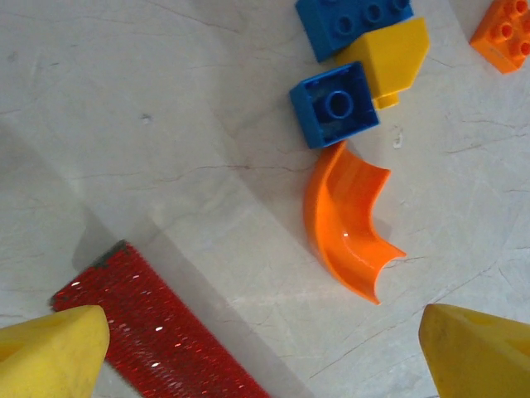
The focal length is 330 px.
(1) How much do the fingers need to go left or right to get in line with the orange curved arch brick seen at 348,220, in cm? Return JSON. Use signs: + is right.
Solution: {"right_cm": 4.5}
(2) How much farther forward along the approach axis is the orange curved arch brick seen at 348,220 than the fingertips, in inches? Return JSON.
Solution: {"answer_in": 3.1}
